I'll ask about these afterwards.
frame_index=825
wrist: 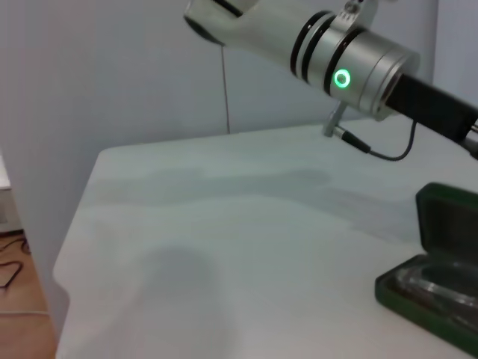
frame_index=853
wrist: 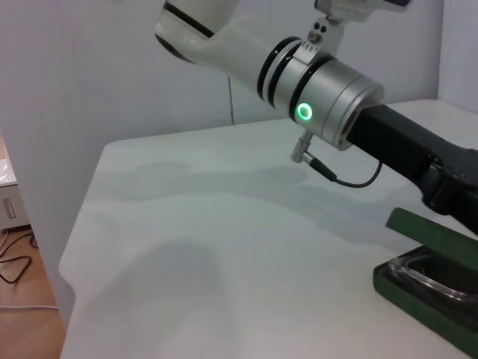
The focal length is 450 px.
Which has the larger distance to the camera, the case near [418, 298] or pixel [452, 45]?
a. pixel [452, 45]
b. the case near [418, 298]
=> a. pixel [452, 45]
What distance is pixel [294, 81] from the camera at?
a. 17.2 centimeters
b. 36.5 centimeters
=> b. 36.5 centimeters
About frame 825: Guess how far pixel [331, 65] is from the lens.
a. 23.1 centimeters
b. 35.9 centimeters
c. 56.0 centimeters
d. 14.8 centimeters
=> b. 35.9 centimeters
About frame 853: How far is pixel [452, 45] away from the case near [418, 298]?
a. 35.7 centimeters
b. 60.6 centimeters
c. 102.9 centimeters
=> b. 60.6 centimeters
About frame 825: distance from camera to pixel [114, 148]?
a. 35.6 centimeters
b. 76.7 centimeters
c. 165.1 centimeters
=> b. 76.7 centimeters
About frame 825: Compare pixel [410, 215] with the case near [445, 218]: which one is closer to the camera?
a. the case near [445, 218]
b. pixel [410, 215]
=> a. the case near [445, 218]
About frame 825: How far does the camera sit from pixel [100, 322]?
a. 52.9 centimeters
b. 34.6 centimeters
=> b. 34.6 centimeters
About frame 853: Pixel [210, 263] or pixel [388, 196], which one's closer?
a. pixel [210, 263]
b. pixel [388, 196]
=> a. pixel [210, 263]
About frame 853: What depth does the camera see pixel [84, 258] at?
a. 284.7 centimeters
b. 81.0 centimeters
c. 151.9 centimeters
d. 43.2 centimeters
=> d. 43.2 centimeters
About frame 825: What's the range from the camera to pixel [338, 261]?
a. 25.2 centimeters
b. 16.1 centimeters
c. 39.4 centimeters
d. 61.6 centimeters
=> c. 39.4 centimeters
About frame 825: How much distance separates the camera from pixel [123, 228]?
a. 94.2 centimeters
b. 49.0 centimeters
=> b. 49.0 centimeters
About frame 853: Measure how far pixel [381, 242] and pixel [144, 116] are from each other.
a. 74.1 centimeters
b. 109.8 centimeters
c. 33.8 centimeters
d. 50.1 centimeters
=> d. 50.1 centimeters
